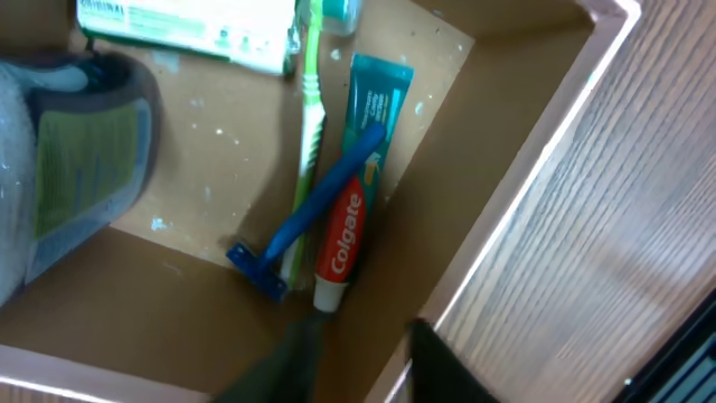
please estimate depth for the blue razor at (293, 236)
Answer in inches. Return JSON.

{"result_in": 7.7}

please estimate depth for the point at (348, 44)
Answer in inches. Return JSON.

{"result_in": 7.4}

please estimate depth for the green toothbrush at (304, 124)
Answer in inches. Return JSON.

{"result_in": 7.1}

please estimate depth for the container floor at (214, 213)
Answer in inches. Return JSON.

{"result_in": 8.3}

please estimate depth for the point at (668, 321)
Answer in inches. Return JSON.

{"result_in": 11.3}

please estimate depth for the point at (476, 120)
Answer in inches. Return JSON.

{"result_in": 6.1}

